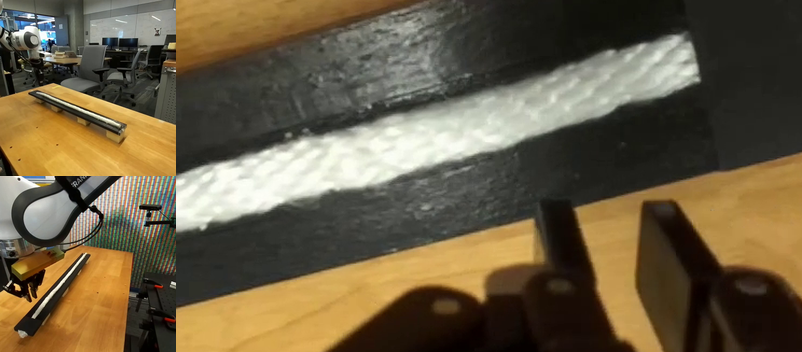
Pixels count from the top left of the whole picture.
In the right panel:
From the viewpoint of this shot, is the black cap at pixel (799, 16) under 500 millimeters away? yes
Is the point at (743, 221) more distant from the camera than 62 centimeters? no
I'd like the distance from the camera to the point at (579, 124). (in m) 0.216 meters
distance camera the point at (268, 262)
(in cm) 23.4 centimeters
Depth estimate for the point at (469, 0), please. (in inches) 8.1 inches
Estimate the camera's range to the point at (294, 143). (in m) 0.218 meters
